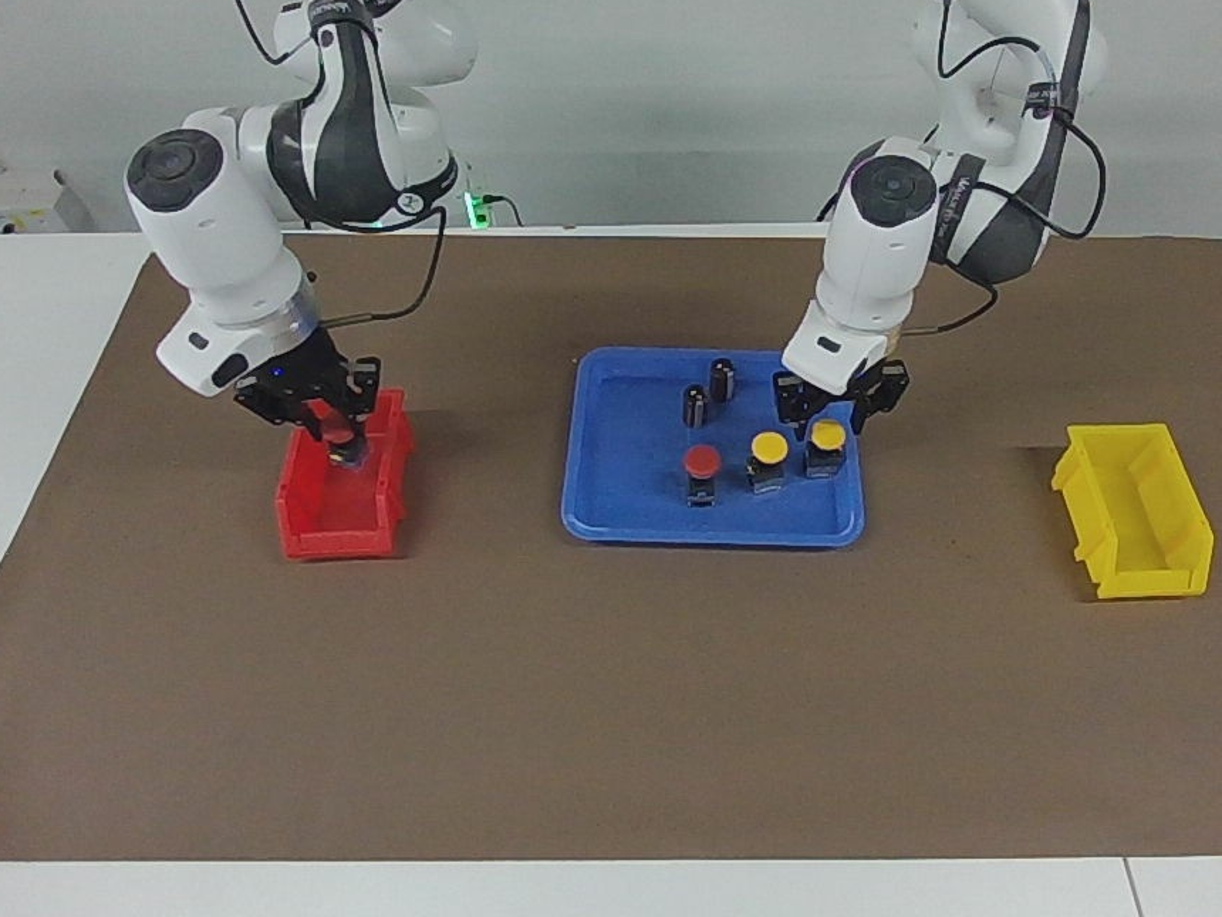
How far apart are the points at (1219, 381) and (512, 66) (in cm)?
134.1
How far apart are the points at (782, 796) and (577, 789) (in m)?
0.191
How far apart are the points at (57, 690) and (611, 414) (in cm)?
62.6
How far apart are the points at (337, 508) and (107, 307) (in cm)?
47.0
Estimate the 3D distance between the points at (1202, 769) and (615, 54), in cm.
148.5
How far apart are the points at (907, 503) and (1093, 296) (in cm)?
43.9
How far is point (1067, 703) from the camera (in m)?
0.866
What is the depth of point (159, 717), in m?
0.845
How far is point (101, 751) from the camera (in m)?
0.826
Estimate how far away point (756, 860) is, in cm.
78.0
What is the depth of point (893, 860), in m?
0.782
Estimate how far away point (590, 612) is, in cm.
91.8
